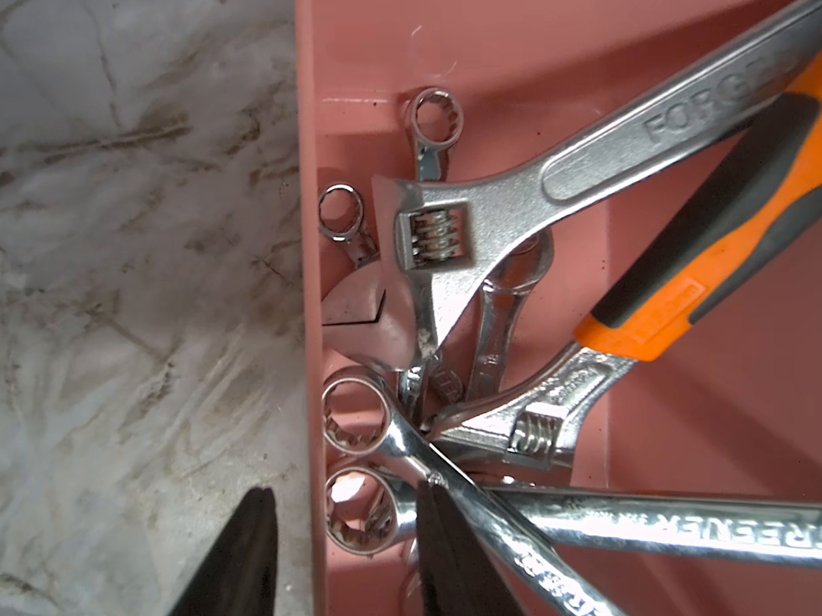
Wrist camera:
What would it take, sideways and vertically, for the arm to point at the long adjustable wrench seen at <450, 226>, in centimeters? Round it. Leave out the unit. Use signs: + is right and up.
(+3, +3)
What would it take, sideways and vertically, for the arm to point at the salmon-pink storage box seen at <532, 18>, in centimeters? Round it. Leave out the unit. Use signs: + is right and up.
(+5, +9)
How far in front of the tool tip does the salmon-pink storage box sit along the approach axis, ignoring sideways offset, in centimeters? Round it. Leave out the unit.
8
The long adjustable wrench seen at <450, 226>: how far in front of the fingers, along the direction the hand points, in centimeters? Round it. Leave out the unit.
7
